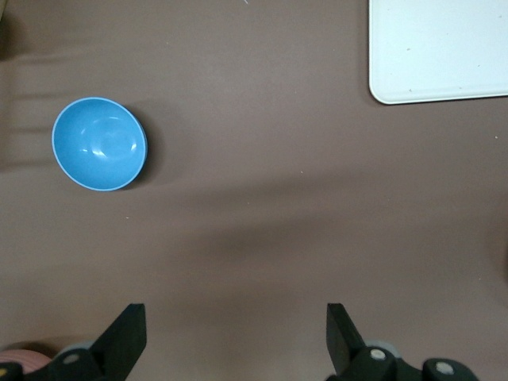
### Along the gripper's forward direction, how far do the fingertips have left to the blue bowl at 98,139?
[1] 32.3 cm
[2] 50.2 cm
1

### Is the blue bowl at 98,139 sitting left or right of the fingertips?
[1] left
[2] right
1

